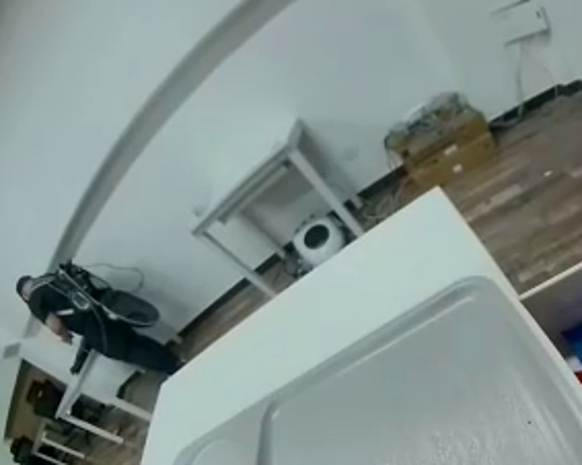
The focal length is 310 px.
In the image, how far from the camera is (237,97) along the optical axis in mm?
2055

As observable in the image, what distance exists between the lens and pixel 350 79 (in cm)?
189.9

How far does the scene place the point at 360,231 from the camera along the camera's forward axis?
5.945 ft

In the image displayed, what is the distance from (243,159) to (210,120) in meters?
0.33

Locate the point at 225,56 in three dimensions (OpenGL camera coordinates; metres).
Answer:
(-0.436, 1.070, -1.940)

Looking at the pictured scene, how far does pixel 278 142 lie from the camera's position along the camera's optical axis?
5.425 feet

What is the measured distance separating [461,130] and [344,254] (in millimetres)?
1663

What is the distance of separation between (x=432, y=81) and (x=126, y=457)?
3.88 metres

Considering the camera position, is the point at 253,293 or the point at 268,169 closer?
the point at 268,169

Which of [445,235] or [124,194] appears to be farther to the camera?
[124,194]

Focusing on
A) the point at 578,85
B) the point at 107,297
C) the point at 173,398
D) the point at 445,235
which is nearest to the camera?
the point at 445,235

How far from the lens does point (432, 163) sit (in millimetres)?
1769

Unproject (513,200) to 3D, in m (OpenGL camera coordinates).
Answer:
(1.034, 0.207, -1.266)

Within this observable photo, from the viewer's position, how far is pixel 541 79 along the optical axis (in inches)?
60.92

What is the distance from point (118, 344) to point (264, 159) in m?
1.74

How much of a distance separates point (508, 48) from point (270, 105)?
150.5 centimetres

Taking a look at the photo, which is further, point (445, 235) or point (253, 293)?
point (253, 293)

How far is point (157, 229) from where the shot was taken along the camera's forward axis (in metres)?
2.58

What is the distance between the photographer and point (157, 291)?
2.89m

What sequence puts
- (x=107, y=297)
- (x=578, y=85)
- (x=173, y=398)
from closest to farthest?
(x=173, y=398) < (x=578, y=85) < (x=107, y=297)

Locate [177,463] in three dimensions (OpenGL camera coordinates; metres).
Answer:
(-0.092, -0.155, -0.188)

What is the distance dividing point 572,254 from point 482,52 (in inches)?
55.62

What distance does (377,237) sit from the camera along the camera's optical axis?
1.184 ft
